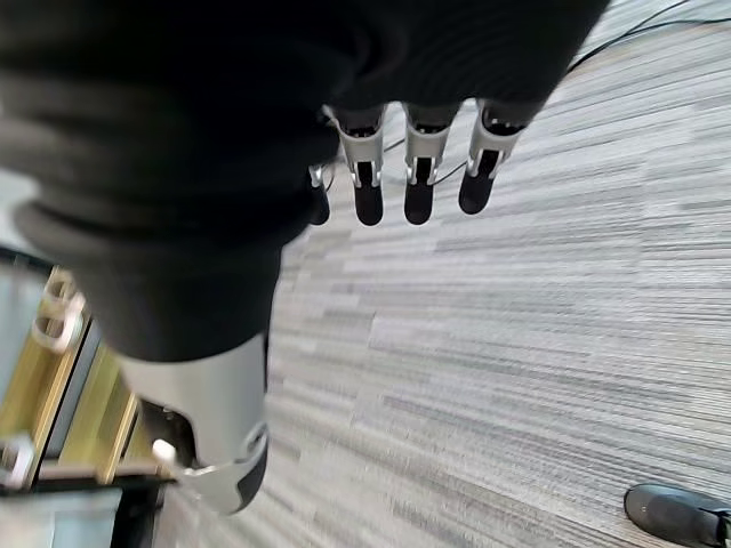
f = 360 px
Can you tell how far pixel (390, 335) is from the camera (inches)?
32.2 inches, roughly.
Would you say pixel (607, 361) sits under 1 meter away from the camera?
yes
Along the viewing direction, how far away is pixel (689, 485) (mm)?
It's about 442 millimeters away.
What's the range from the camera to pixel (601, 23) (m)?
Estimated at 0.722 meters.
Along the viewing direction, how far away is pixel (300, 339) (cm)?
Around 101.9 centimeters.
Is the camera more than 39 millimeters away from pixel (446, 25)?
yes
